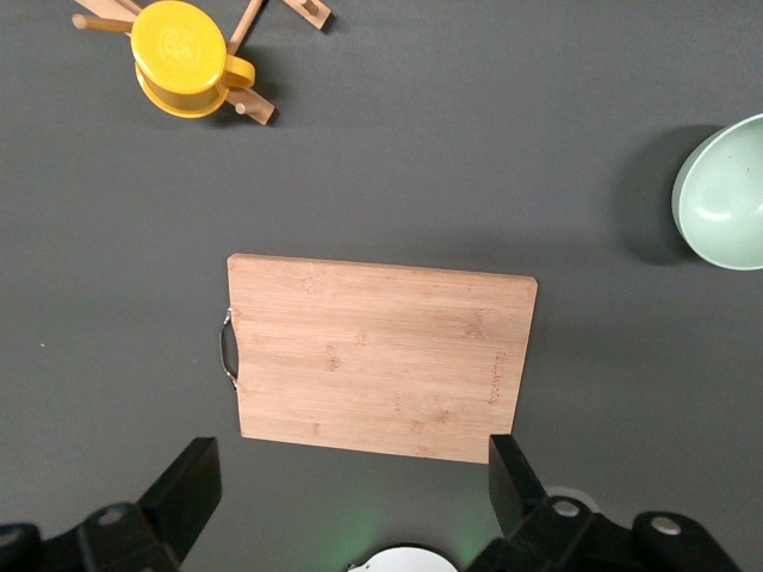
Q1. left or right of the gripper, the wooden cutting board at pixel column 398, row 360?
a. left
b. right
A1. b

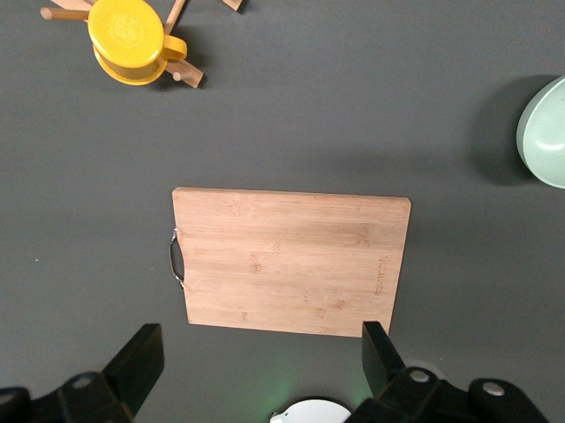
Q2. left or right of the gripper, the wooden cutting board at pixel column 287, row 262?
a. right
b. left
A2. a

